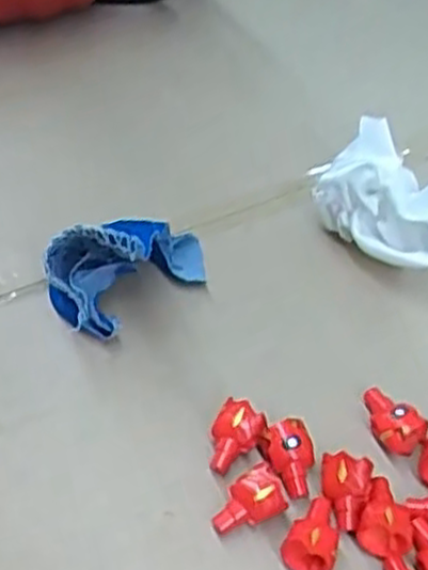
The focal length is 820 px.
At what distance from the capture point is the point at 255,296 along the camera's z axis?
13.31 inches

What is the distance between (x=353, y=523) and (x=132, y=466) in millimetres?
76

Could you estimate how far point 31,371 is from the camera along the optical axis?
305 millimetres

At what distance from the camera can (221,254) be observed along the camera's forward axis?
351 mm

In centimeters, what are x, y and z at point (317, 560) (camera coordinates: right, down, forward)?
(3.2, 8.5, 25.4)

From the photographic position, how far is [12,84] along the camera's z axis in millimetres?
425

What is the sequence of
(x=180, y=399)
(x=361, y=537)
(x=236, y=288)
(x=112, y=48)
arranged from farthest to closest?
1. (x=112, y=48)
2. (x=236, y=288)
3. (x=180, y=399)
4. (x=361, y=537)

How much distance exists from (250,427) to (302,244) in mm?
108

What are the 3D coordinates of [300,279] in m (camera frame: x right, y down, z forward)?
(0.036, -0.002, 0.347)

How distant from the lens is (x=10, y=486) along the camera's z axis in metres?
0.275

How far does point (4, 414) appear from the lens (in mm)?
292

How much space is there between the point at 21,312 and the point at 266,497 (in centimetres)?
12.4

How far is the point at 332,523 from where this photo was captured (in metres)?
0.269

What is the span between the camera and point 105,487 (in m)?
0.275

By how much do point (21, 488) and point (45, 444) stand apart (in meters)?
0.018

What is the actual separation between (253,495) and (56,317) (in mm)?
108

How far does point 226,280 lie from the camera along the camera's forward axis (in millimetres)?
340

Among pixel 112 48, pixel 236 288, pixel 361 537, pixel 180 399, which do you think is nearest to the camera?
pixel 361 537

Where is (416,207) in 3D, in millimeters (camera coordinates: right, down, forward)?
(78, -29, 324)

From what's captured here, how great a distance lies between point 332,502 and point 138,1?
0.339 meters

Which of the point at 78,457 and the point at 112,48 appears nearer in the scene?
the point at 78,457

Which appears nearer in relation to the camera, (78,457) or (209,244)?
(78,457)

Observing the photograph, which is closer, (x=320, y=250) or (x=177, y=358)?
(x=177, y=358)
